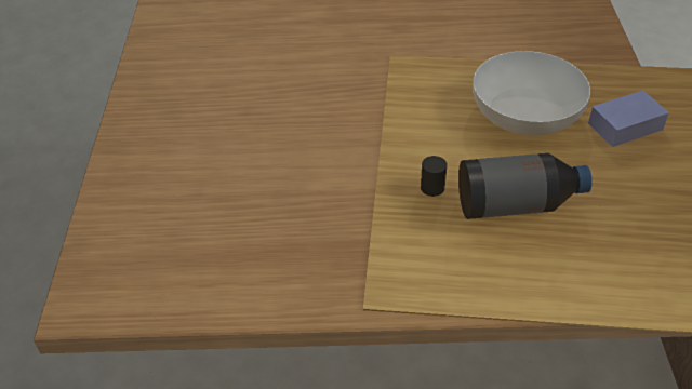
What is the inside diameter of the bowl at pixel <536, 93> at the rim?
approx. 13.8 cm
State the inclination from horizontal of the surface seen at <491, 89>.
approx. 40°
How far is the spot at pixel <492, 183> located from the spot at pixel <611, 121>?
approx. 21.0 cm
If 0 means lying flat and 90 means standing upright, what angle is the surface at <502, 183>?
approx. 38°
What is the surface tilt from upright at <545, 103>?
approx. 90°
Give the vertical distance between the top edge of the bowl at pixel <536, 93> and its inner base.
approx. 4.0 cm
